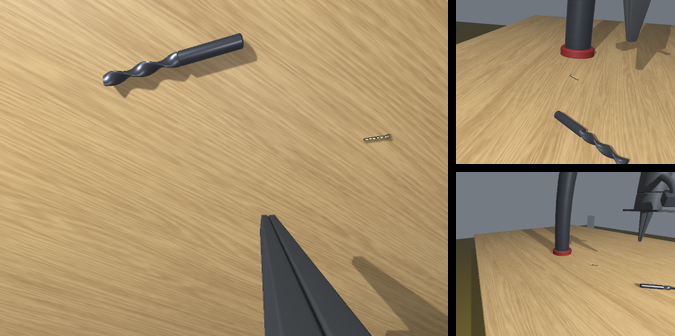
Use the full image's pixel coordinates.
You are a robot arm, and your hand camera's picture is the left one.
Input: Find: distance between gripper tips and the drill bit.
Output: 148 mm
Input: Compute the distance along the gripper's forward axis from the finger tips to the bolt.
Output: 101 mm
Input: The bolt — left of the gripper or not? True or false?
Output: false
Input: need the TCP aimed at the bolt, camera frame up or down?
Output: up
